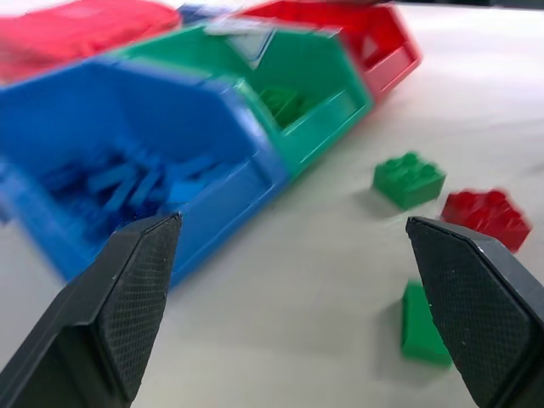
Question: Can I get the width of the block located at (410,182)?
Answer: 41 mm

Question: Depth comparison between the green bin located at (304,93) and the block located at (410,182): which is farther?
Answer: The green bin

